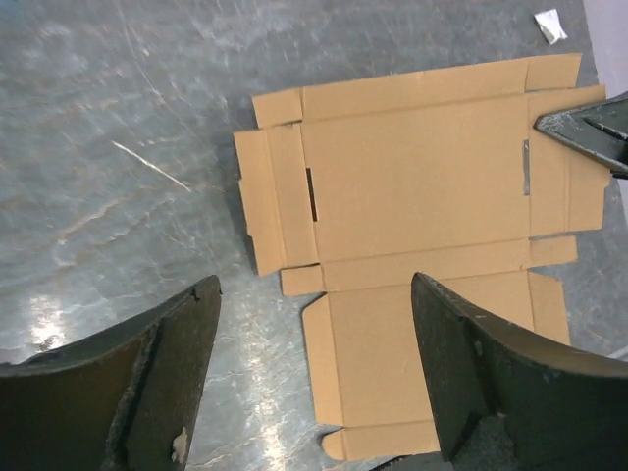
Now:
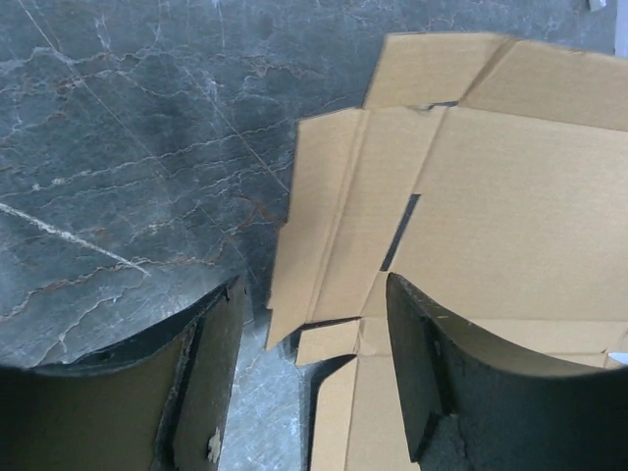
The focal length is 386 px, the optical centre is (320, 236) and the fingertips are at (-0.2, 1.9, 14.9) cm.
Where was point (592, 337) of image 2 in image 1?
[503, 255]
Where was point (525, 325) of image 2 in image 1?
[438, 254]
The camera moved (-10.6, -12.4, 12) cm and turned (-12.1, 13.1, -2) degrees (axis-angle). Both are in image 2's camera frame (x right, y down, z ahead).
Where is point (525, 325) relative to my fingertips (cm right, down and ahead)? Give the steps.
In image 1: (438, 254)
Lens distortion: small
Corrected for the turn = (438, 254) rotated by (12.1, -13.1, 2) degrees = (348, 175)
Parallax in x = 348 - 525 = -177 px
Pixels from centre = 348 - 320 = 28 px
Depth = (focal length * move right - pixels from centre * move ahead) / parallax = (386 * (-10.6) - 28 * 12) / (-177) = (-4091.6 - 336) / (-177) = -4427.6 / (-177) = 25.0 cm
Right of the camera = (x - centre x) * depth / focal length = (525 - 320) * 25.0 / 386 = 13.3 cm
Down from the camera = (y - centre y) * depth / focal length = (325 - 236) * 25.0 / 386 = 5.8 cm
Offset = (right, down, depth) - fingertips = (13.3, 5.8, 25.0) - (-0.2, 1.9, 14.9) = (13.5, 3.9, 10.1) cm
Between the fingers? no
